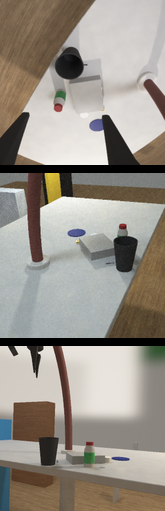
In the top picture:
**Question:** What is the current distance between the fingertips and the cup? Answer in a sentence.
**Answer:** The cup is 34.9 centimeters away.

**Question:** Left/right offset of the box with respect to the end effector? Tell me briefly.
**Answer:** 4.7 centimeters to the right.

**Question:** Robot self-check: advance 75 centimeters in gripper direction; still short of the box?
**Answer:** No.

